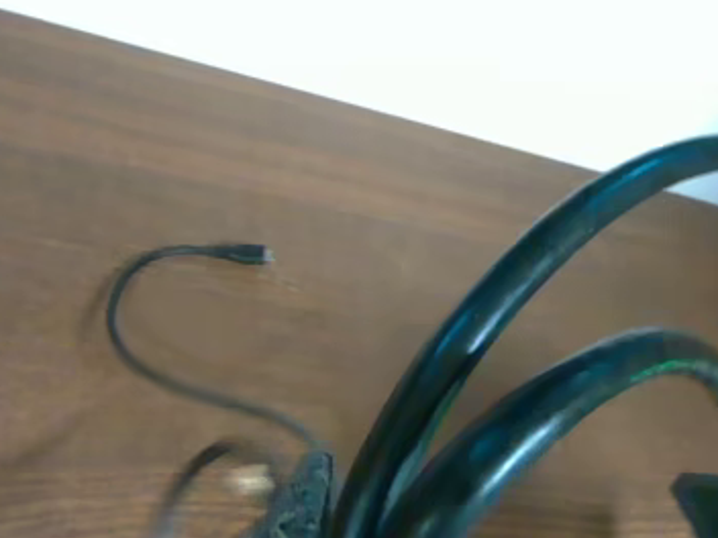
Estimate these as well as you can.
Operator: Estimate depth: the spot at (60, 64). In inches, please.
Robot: 21.5
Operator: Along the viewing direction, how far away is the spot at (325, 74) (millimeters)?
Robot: 644
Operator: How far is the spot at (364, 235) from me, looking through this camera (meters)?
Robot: 0.580
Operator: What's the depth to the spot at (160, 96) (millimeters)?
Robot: 573
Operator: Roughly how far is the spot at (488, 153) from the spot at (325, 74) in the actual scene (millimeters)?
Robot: 205
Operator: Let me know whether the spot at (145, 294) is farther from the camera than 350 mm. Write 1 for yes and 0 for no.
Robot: 1
